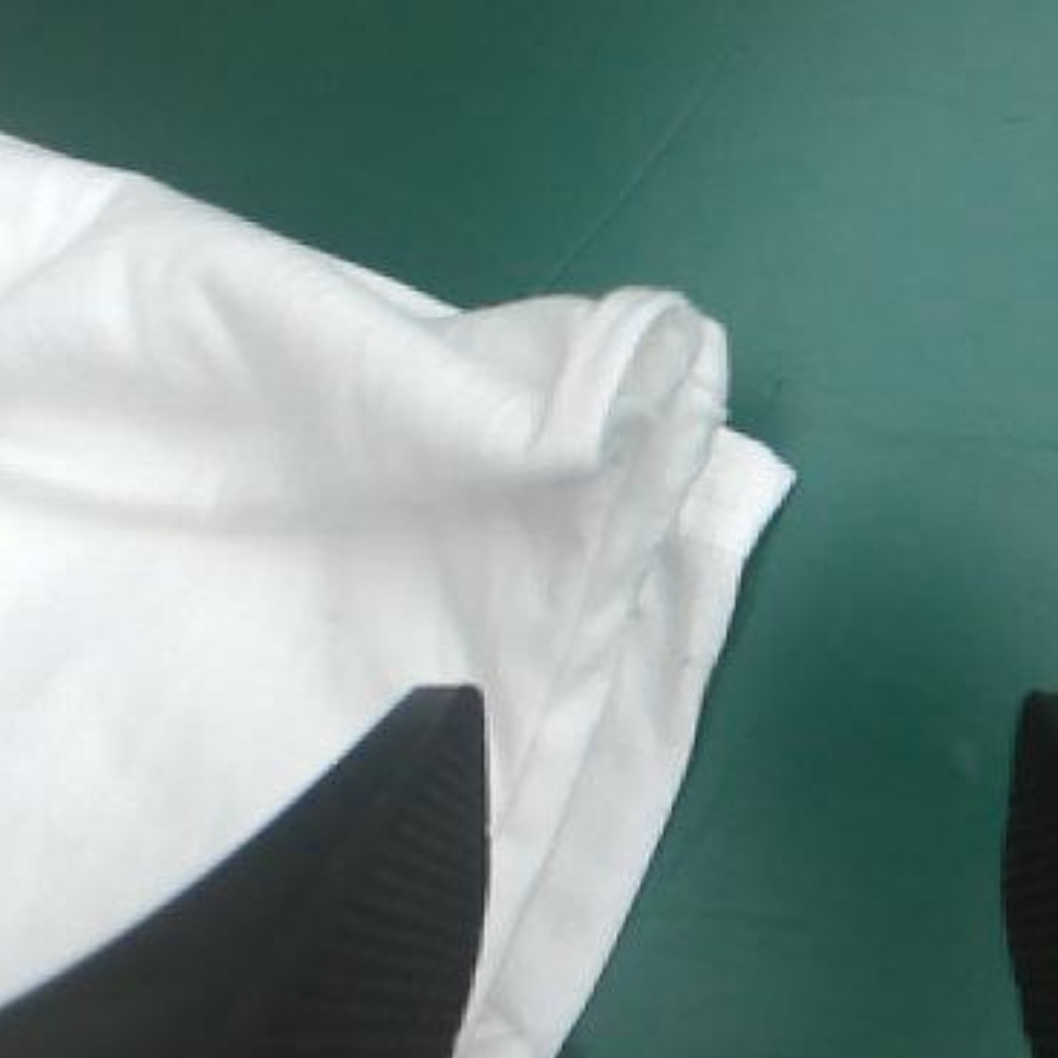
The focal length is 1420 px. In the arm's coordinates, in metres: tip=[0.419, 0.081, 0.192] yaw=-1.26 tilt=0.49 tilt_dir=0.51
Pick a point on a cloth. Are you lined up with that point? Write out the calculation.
Cloth: pixel (174, 491)
Going straight down, the gripper lands at: (809, 696)
Offset right in the picture ≈ -0.107 m
Offset up in the picture ≈ 0.032 m
Picture right, in the arm's axes = (cos(yaw), sin(yaw)) = (cos(-1.26), sin(-1.26)) = (0.306, -0.952)
Picture up, in the arm's axes = (-sin(yaw), cos(yaw)) = (0.952, 0.306)
Move = offset right · picture right + offset up · picture up = -0.107 · (0.306, -0.952) + 0.032 · (0.952, 0.306) = (-0.002, 0.112) m
Target = tip + move = (0.419, 0.081) + (-0.002, 0.112) = (0.417, 0.193) m
Distance to move = √((-0.002)² + 0.112²) = 0.112 m
Lined up (within 0.02 m)? 0.112 ≥ 0.02, so no
